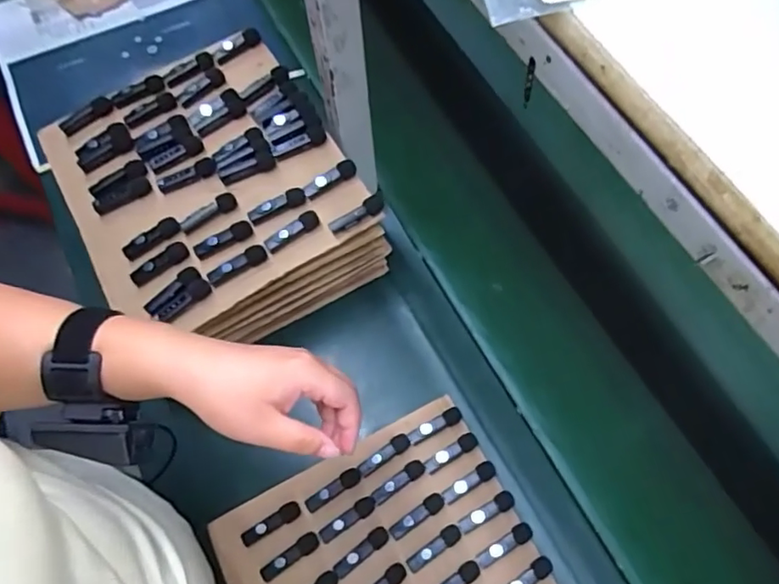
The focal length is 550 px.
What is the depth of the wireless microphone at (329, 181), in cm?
62.0
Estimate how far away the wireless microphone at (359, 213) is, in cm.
60.8
